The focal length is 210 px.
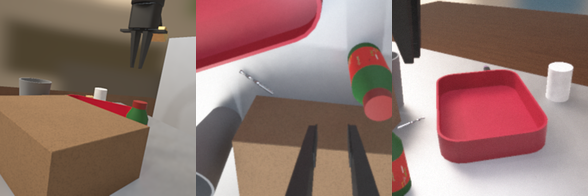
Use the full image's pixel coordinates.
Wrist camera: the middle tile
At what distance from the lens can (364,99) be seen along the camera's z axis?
0.192 metres

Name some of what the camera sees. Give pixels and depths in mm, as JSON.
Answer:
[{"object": "box", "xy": [280, 144], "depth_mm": 261}, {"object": "cup", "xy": [198, 159], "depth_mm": 277}, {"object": "bottle", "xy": [372, 81], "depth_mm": 194}]

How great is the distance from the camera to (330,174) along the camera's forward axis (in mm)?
281

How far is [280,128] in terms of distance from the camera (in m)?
0.282

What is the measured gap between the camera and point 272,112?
30.6 centimetres

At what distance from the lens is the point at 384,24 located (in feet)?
0.788

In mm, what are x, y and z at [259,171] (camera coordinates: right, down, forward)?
(-40, 90, 293)

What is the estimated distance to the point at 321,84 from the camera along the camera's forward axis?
0.308m

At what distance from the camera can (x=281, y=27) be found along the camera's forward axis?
0.865 ft

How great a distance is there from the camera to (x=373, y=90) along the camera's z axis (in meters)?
0.187
